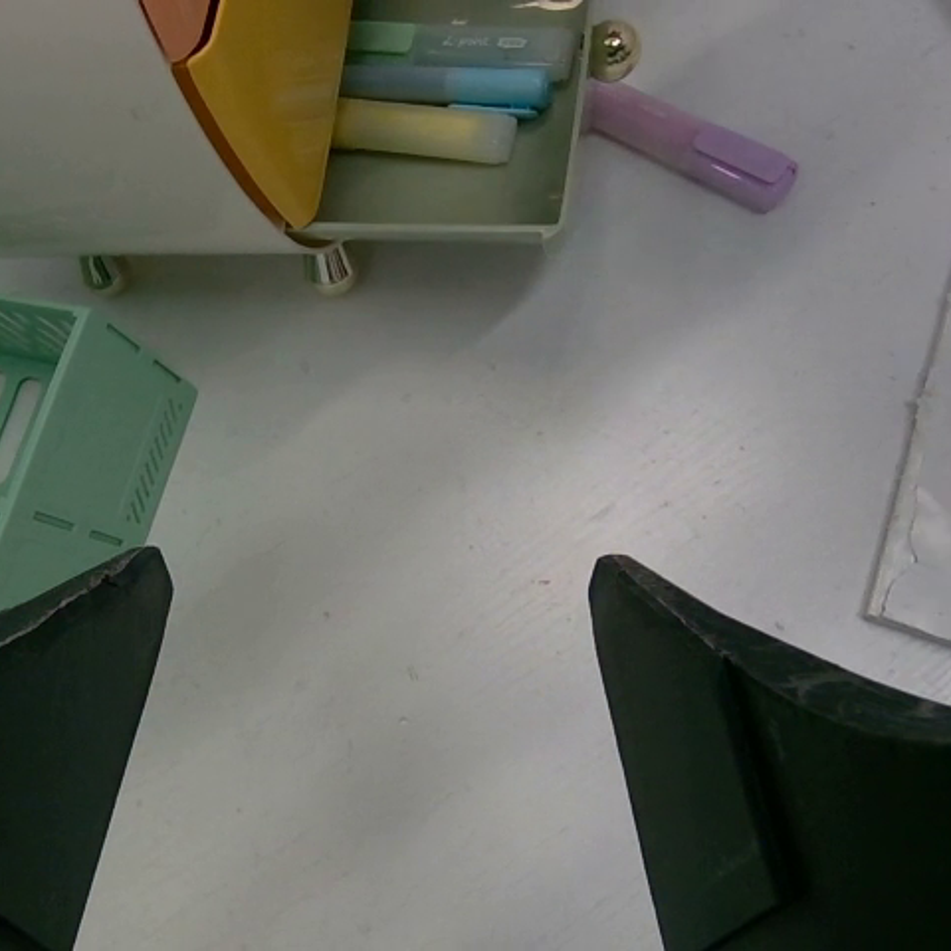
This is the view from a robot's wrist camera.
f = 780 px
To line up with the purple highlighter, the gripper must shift right.
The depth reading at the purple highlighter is 335 millimeters.
